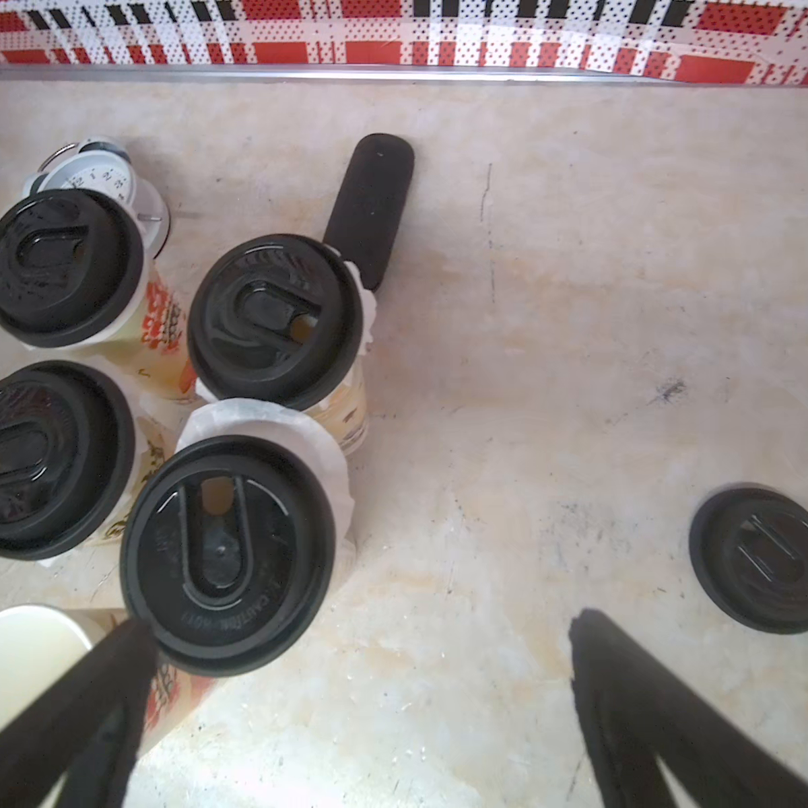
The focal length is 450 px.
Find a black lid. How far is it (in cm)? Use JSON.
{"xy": [274, 324], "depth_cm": 21.5}
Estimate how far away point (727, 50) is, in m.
0.46
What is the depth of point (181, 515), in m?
0.18
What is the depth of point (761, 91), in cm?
44.5
